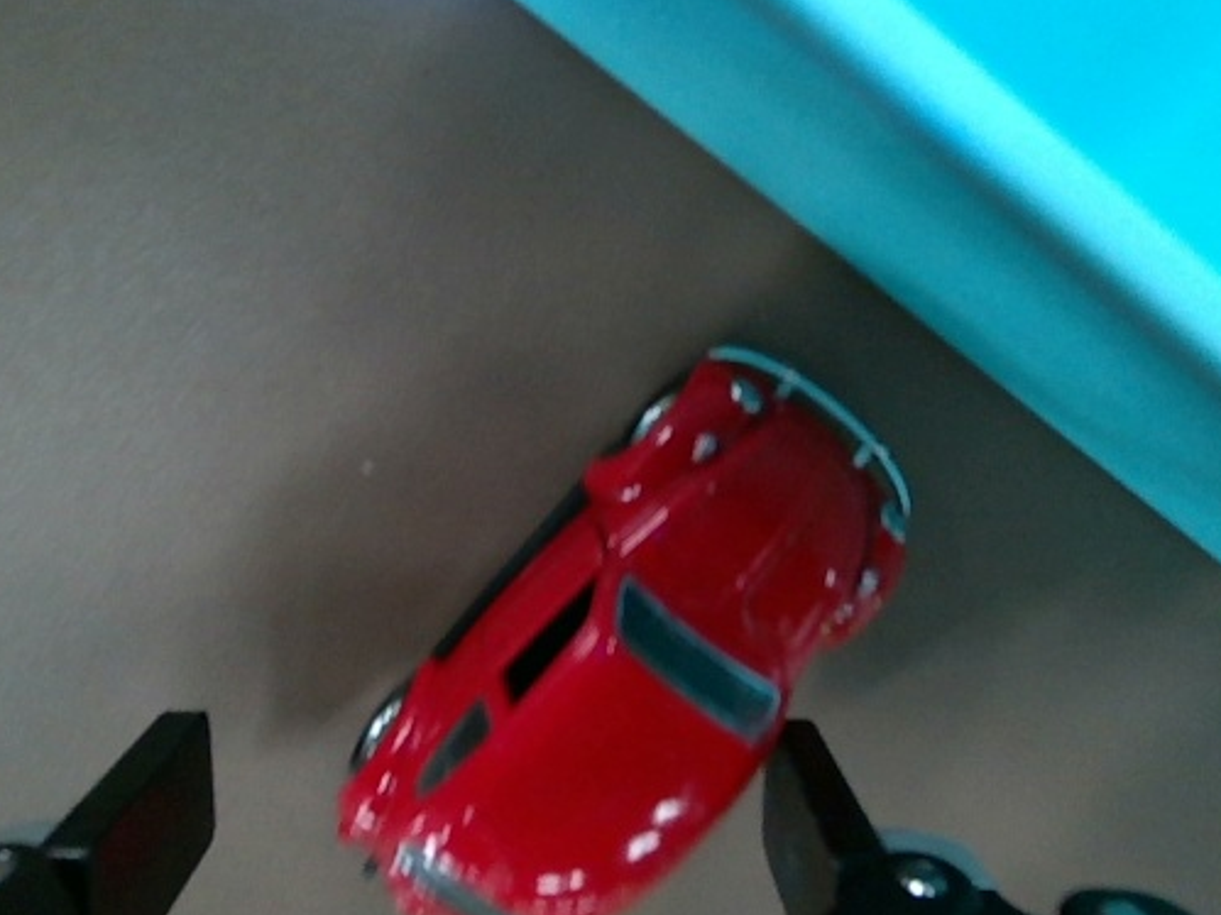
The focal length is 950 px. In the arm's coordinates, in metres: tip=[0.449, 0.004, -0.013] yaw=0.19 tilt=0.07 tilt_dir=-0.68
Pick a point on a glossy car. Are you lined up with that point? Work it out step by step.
Glossy car: pixel (598, 708)
Spot straight below the gripper: (496, 739)
Offset right in the picture ≈ 0.014 m
Offset up in the picture ≈ 0.022 m
Picture right, in the arm's axes = (cos(yaw), sin(yaw)) = (cos(0.19), sin(0.19)) = (0.982, 0.189)
Picture up, in the arm's axes = (-sin(yaw), cos(yaw)) = (-0.189, 0.982)
Move = offset right · picture right + offset up · picture up = 0.014 · (0.982, 0.189) + 0.022 · (-0.189, 0.982) = (0.010, 0.024) m
Goal = tip + move = (0.449, 0.004) + (0.010, 0.024) = (0.459, 0.028) m
Distance to move = √(0.010² + 0.024²) = 0.026 m
Lined up (within 0.02 m)? 0.026 ≥ 0.02, so no
